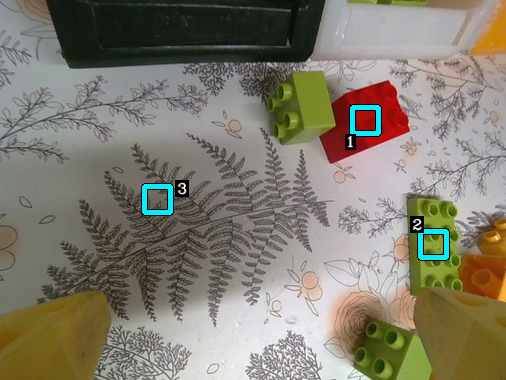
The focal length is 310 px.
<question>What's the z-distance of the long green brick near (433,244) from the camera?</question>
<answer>0.199 metres</answer>
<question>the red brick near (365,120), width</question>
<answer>0.031 metres</answer>
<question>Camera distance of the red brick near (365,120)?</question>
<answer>0.161 metres</answer>
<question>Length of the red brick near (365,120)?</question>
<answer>0.047 metres</answer>
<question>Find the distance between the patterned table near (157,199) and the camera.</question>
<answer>0.160 metres</answer>
